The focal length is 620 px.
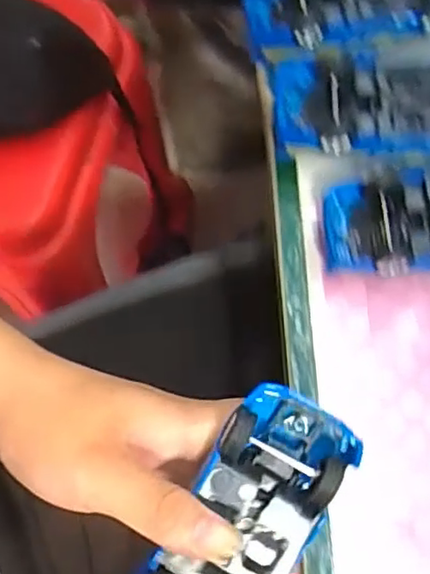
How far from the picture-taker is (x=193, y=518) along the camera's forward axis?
228 millimetres

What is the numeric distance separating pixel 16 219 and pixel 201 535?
436mm

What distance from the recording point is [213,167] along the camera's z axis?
1214 mm

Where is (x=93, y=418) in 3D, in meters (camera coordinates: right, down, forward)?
(-0.048, 0.053, 0.245)

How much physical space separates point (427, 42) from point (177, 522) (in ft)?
1.039

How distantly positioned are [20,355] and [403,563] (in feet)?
0.718

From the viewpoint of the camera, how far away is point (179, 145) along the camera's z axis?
122.7 cm

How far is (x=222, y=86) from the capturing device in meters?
1.136

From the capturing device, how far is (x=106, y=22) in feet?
2.228

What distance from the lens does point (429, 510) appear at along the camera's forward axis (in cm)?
32.0

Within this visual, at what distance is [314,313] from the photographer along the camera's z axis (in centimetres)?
35.3

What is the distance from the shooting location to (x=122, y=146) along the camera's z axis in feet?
3.054

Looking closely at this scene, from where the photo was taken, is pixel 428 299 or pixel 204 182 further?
pixel 204 182

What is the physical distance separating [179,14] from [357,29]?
2.778 feet

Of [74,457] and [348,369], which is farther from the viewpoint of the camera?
[348,369]

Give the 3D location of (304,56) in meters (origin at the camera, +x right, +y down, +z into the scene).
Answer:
(0.053, -0.134, 0.381)

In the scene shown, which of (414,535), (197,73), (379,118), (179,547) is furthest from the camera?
(197,73)

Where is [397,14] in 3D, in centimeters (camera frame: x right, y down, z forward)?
(10.5, -15.5, 37.6)

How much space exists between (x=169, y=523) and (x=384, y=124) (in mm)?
244

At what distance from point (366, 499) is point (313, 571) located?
0.152 ft

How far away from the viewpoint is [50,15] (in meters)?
0.576

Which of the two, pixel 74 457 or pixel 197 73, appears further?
pixel 197 73

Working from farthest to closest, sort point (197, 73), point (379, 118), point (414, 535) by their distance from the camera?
point (197, 73), point (379, 118), point (414, 535)
